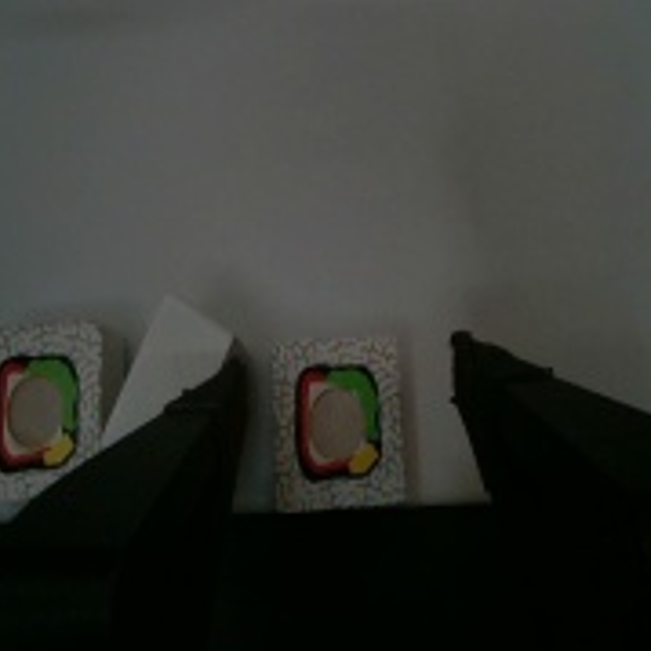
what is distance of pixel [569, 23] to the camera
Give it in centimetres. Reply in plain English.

The estimated depth of pixel [569, 23] from the camera is 14.2 centimetres.

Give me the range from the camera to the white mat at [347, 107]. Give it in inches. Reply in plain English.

The white mat at [347, 107] is at a depth of 5.5 inches.

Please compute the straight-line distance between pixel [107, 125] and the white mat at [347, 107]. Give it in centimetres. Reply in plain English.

In the real scene, pixel [107, 125] and the white mat at [347, 107] are separated by 5.9 centimetres, point to point.

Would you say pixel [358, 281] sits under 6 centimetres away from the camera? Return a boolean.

false

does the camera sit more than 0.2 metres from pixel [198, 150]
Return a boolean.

false

